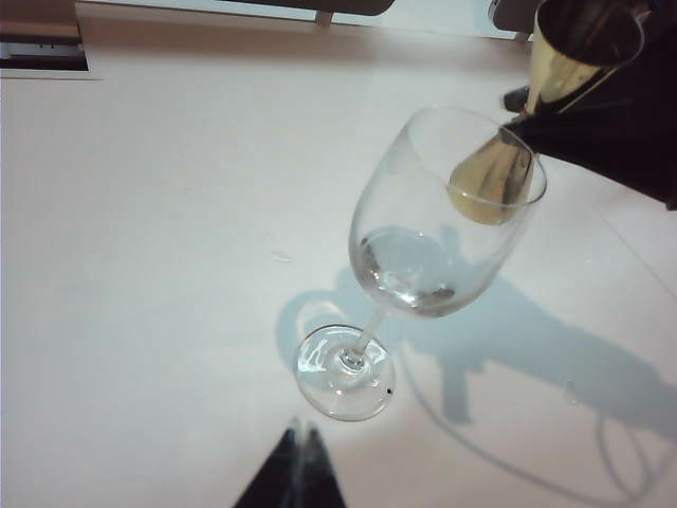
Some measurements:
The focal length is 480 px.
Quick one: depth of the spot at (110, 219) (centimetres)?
37.2 centimetres
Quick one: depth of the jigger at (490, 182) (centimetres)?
22.5 centimetres
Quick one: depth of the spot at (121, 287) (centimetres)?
33.8 centimetres
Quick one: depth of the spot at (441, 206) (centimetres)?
19.1 centimetres
